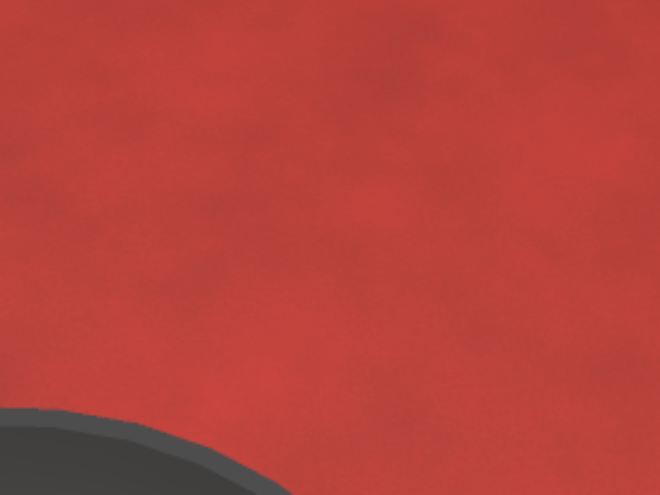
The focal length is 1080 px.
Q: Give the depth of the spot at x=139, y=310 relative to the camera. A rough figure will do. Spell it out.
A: twenty-one centimetres
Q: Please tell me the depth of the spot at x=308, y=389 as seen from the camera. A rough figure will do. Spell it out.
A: twenty centimetres
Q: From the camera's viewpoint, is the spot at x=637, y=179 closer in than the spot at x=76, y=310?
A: nope
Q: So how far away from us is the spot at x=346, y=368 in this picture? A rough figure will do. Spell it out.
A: twenty centimetres
